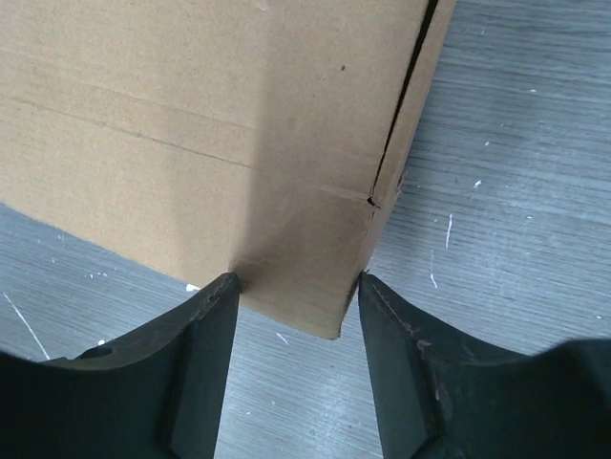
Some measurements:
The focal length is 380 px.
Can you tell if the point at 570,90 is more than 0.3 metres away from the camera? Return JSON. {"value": false}
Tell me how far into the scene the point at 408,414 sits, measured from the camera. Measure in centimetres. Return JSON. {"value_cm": 8}
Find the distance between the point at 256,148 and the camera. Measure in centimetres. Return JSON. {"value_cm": 13}
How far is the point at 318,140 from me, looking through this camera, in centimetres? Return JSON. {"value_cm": 12}
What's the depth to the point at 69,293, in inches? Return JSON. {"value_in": 11}
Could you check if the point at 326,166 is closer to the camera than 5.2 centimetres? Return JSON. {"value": false}
